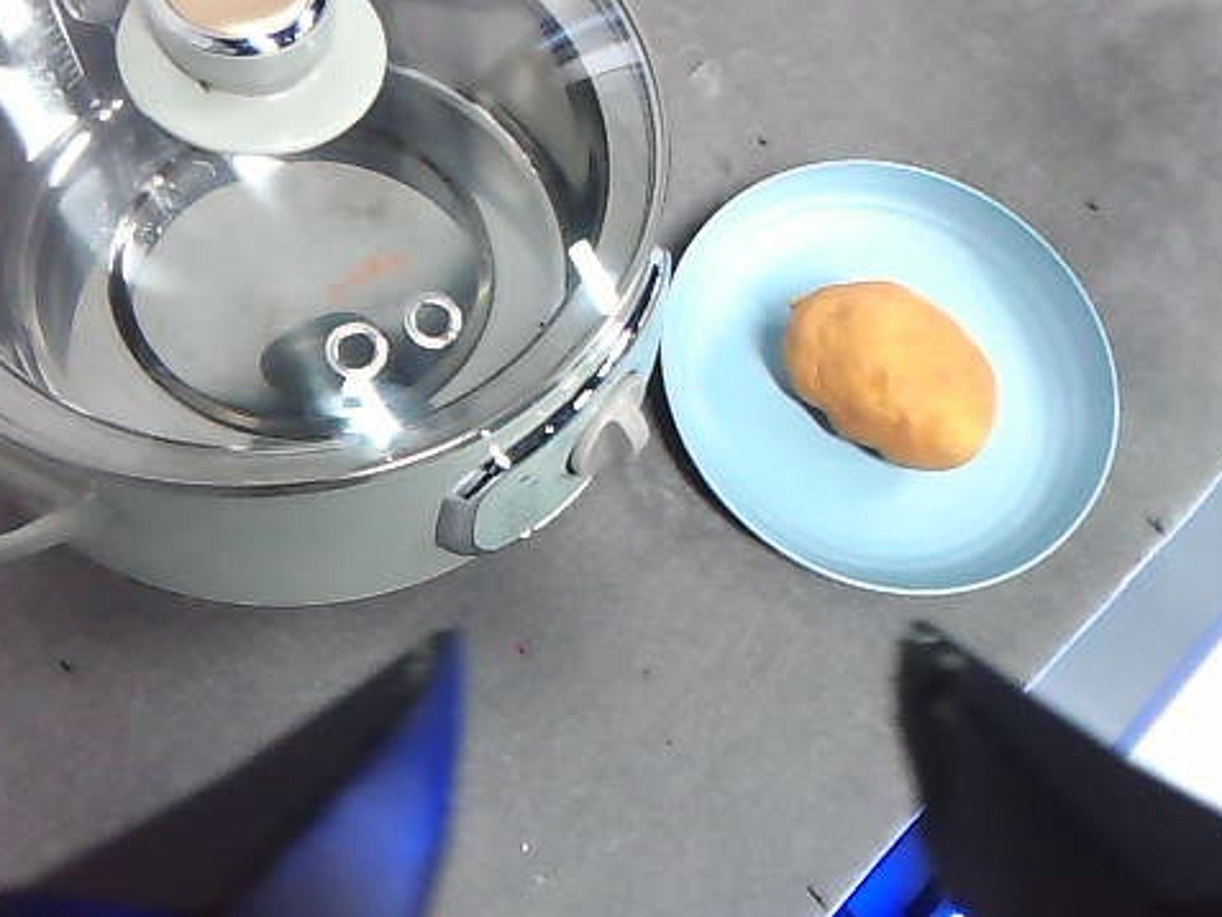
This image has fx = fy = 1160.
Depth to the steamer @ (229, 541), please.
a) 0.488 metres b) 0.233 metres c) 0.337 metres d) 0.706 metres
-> c)
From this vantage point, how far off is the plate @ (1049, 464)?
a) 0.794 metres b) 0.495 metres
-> b)
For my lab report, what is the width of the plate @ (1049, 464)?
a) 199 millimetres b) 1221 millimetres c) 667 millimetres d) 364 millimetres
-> a)
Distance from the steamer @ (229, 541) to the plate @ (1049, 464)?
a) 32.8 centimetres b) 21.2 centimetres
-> a)
